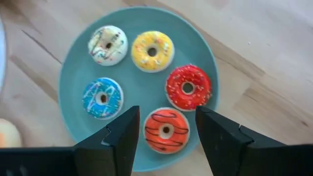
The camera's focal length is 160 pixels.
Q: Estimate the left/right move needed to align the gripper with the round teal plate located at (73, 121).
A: 4.3 inches to the left
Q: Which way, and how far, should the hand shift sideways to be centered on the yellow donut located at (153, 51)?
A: 0.5 inches to the left
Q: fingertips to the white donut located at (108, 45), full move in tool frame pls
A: 2.6 inches to the left, 1.4 inches up, 3.8 inches forward
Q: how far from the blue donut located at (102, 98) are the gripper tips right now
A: ~4.2 inches
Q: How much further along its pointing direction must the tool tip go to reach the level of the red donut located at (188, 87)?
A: ~2.7 inches
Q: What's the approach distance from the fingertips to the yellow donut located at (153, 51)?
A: ~3.6 inches
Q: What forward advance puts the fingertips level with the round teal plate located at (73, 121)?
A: ~2.7 inches
